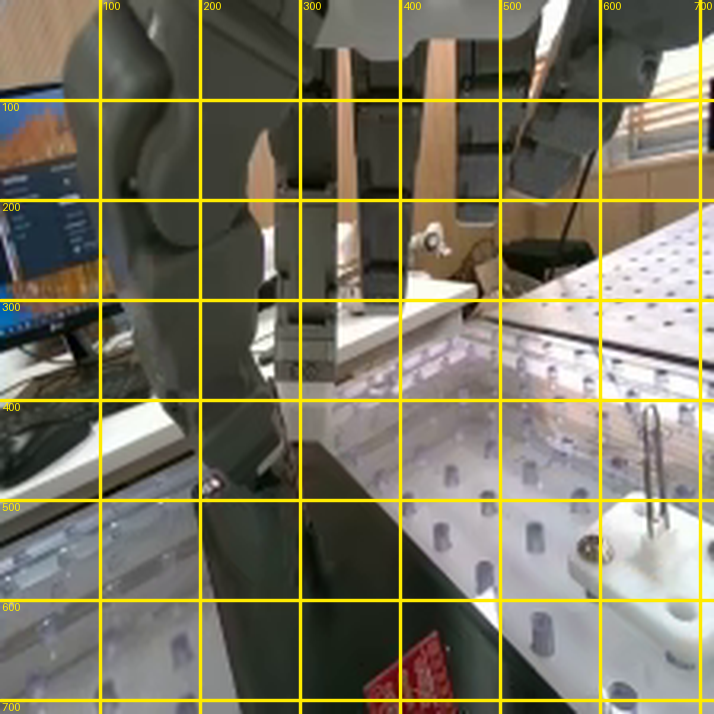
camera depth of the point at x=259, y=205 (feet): 8.0
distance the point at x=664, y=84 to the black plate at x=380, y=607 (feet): 10.3
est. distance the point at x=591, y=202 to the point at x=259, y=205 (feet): 6.4
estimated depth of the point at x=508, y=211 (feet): 10.5
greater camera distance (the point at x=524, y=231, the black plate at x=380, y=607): point at x=524, y=231
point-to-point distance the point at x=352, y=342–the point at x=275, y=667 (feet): 1.7
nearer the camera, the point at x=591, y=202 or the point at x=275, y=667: point at x=275, y=667
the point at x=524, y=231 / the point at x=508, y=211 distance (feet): 0.6
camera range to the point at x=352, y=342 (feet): 2.1
